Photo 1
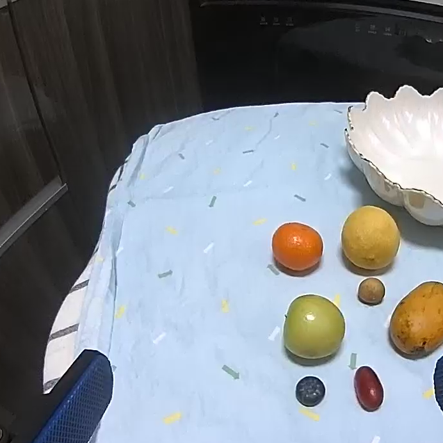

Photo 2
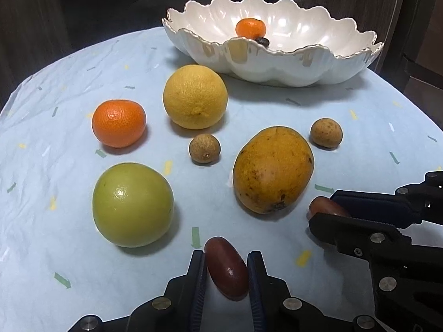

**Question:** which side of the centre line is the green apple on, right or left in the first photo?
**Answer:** right

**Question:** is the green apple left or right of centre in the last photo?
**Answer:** left

